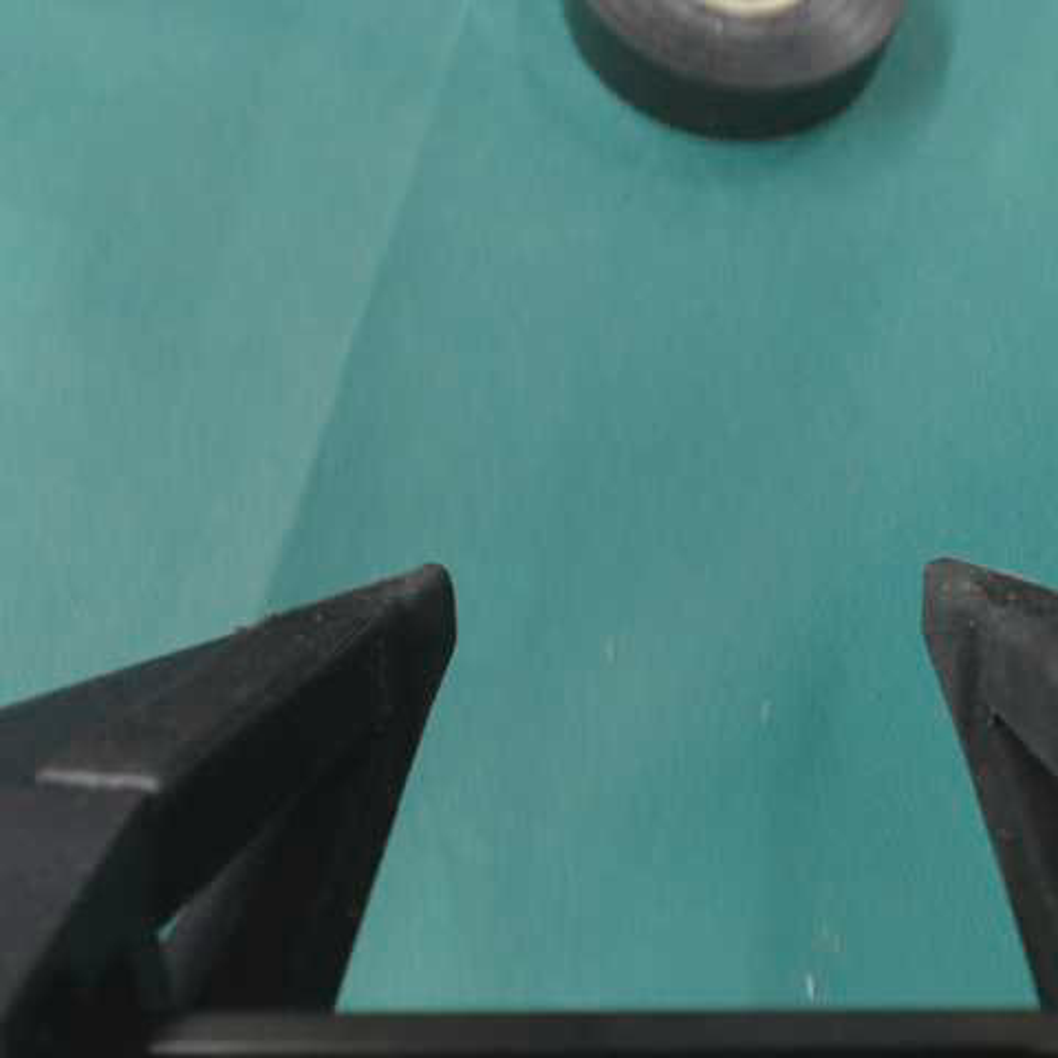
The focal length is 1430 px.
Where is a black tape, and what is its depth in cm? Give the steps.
Location: (732, 40)
Edge pixels: (594, 70), (873, 70)
Size in the image = 873 - 594 = 279 px
Actual size ~ 5.6 cm
Depth = focal length * actual size / size in the image = 1430 * 5.6 / 279 = 28.7 cm
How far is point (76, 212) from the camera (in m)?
0.265
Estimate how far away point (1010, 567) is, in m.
0.269
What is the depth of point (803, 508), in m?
0.267
